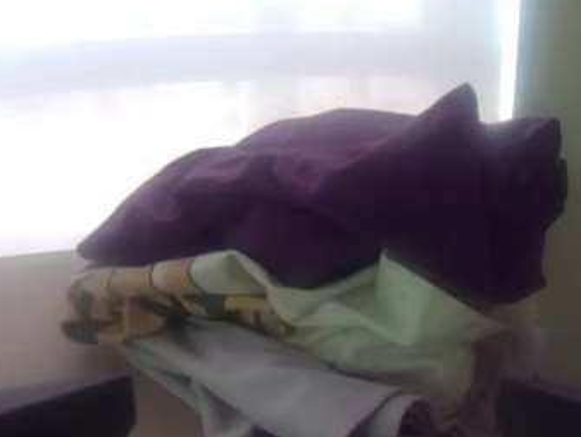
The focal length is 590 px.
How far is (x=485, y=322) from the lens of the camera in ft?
0.847

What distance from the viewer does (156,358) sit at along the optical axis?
1.056 feet

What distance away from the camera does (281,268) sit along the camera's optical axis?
27.8 cm

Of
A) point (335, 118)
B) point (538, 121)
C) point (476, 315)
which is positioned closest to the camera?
point (476, 315)

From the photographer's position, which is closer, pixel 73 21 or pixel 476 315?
pixel 476 315

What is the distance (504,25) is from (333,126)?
1.750 feet

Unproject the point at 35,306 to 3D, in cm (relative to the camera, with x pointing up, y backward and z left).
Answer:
(-6.6, -42.7, 19.8)

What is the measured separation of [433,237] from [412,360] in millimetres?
57

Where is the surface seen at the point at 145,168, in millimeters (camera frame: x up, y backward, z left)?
(64, -735, 183)

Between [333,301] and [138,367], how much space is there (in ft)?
0.474

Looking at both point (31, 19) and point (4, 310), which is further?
point (31, 19)

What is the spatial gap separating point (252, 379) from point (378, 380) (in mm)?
58

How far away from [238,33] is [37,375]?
0.502 metres

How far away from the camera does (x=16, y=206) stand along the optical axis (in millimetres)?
710

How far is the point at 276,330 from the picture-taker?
0.289 meters

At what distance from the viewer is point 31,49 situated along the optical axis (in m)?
0.657

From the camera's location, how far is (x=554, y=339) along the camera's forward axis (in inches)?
38.73

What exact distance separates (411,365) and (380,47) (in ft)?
1.889

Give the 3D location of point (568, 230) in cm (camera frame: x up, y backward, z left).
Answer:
(-1.8, -91.4, -46.2)

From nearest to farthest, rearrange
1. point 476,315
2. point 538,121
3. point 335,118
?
1. point 476,315
2. point 538,121
3. point 335,118

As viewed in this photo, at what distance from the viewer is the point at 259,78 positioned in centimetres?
73.2

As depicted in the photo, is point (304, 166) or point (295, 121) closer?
point (304, 166)

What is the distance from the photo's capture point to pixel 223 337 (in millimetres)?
299
